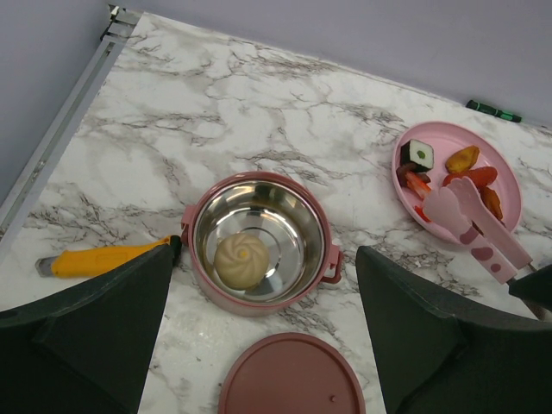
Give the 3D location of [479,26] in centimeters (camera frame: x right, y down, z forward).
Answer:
(28.3, -26.1, 47.2)

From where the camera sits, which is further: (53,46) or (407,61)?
(407,61)

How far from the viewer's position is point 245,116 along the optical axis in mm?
477

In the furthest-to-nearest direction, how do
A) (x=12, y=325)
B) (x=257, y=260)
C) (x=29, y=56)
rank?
(x=29, y=56), (x=257, y=260), (x=12, y=325)

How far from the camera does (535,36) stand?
0.47 metres

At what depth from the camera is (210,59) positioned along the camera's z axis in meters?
0.51

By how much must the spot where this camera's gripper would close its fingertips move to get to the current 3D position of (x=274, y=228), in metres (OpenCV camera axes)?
(0.002, 0.002, 0.257)

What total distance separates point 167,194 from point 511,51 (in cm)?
53.1

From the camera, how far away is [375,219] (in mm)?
449

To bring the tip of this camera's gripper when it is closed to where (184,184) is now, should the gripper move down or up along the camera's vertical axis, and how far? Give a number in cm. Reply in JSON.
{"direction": "up", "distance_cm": 5.2}

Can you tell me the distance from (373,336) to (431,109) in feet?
1.74

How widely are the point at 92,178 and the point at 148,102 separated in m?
0.13

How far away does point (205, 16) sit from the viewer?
0.53 metres

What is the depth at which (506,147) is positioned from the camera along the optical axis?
21.86 inches

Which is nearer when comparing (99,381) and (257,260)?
(99,381)

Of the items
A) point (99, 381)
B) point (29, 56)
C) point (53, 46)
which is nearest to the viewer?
point (99, 381)

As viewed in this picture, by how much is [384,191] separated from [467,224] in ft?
0.41

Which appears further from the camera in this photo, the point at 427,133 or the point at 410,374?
the point at 427,133

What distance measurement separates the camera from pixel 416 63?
1.769 ft

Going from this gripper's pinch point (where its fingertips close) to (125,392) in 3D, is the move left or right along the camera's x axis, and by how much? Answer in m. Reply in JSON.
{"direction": "left", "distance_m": 0.041}

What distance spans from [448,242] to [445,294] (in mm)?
409

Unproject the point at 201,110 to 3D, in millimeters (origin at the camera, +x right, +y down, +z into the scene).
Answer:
(-107, -139, 467)

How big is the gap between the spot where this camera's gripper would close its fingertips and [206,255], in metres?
0.24

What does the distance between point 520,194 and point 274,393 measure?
1.413 feet

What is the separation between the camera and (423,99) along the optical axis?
0.56 metres

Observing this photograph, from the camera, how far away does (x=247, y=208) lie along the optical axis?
39.4cm

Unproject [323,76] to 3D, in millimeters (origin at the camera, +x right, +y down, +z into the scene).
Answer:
(71, -216, 541)
